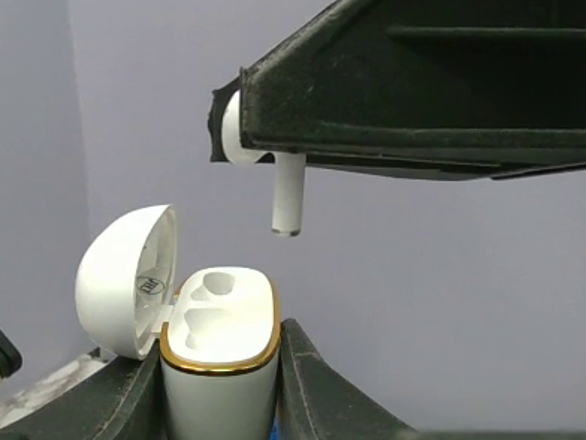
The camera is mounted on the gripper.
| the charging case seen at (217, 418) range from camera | 4.0 in. |
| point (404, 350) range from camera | 28.7 in. |
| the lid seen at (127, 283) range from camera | 3.8 in. |
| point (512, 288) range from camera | 26.1 in. |
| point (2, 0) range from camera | 28.1 in. |
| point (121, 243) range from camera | 4.2 in. |
